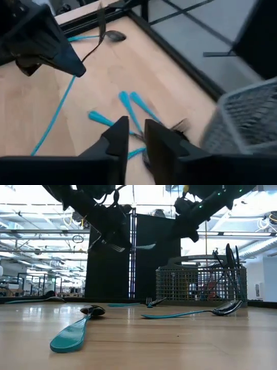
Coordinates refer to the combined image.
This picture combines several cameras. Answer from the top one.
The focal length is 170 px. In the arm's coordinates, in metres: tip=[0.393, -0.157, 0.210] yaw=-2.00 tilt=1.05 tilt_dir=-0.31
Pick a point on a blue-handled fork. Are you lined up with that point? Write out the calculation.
Blue-handled fork: pixel (67, 89)
Spot straight below the gripper: (154, 184)
Gap right in the picture ≈ -0.192 m
Gap up in the picture ≈ 0.217 m
Picture right, in the arm's axes = (cos(yaw), sin(yaw)) = (cos(-2.00), sin(-2.00)) = (-0.416, -0.909)
Picture up, in the arm's axes = (-sin(yaw), cos(yaw)) = (0.909, -0.416)
Move = gap right × picture right + gap up × picture up = -0.192 × (-0.416, -0.909) + 0.217 × (0.909, -0.416) = (0.277, 0.084) m
Target = tip + move = (0.393, -0.157) + (0.277, 0.084) = (0.670, -0.073) m
Length of the move = √(0.277² + 0.084²) = 0.289 m
Lined up (within 0.02 m)? 0.289 ≥ 0.02, so no
